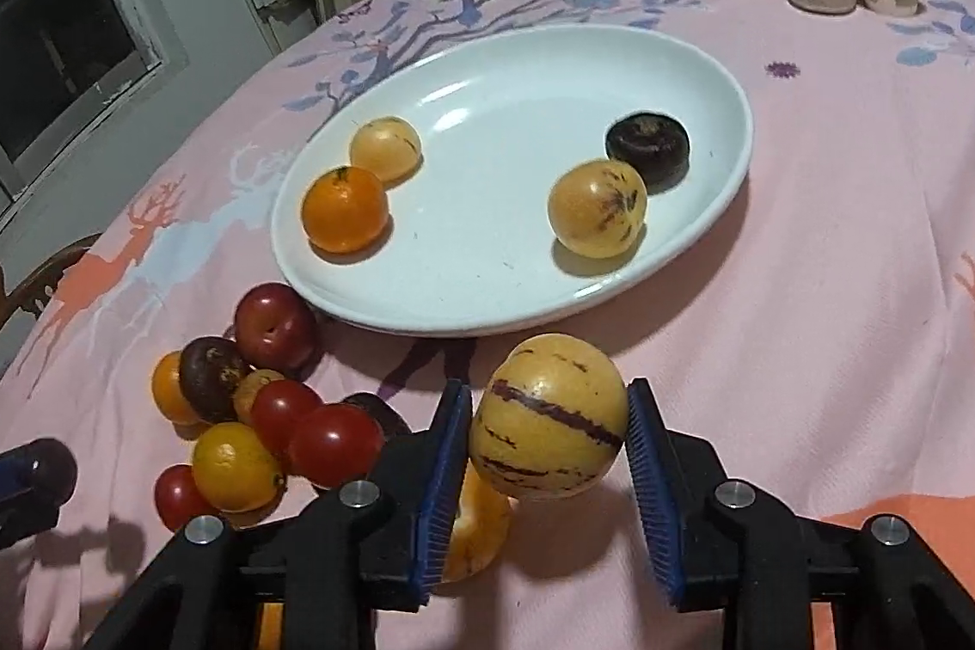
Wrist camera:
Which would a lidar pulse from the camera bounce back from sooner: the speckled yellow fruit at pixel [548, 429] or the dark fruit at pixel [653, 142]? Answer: The speckled yellow fruit.
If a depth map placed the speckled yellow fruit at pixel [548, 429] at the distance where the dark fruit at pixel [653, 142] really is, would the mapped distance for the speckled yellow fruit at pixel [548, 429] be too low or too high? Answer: Too high.
